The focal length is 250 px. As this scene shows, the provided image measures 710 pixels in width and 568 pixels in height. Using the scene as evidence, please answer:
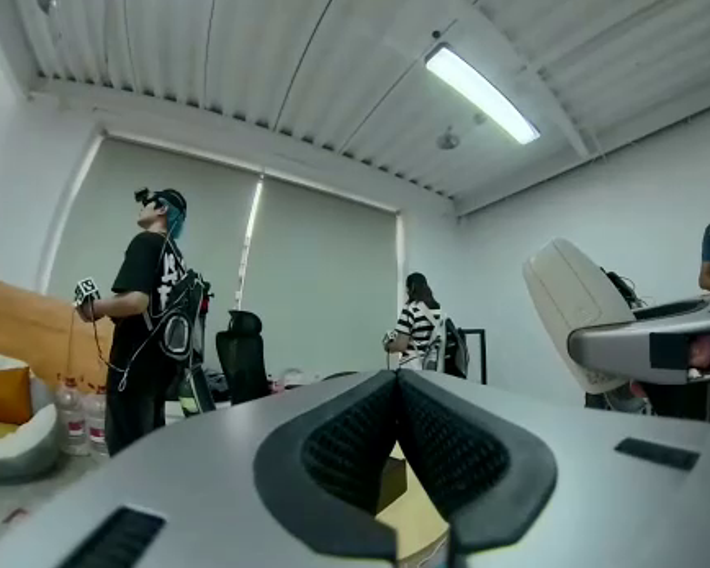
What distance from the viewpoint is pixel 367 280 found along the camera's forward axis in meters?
3.054

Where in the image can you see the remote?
(579,298)

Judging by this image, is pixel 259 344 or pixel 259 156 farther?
pixel 259 156

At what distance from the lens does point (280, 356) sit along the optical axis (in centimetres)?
252.5

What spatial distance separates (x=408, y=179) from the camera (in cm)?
315.2

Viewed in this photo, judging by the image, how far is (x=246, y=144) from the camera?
7.494 feet

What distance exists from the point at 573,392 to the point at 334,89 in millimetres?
4027

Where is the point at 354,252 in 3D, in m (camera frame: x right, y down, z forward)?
(-0.015, -0.376, 2.999)

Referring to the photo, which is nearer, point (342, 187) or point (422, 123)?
point (422, 123)

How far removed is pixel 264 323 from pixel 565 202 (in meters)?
3.652

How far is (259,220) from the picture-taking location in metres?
2.522

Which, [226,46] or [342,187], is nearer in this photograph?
[226,46]

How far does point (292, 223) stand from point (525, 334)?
310.1 centimetres

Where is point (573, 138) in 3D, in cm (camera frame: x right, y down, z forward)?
(222.7, -148.3, 167.7)

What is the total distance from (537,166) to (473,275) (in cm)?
176.8

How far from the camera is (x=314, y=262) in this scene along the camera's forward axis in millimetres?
2771

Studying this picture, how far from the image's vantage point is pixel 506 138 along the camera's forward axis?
6.873ft

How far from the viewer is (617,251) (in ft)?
5.603
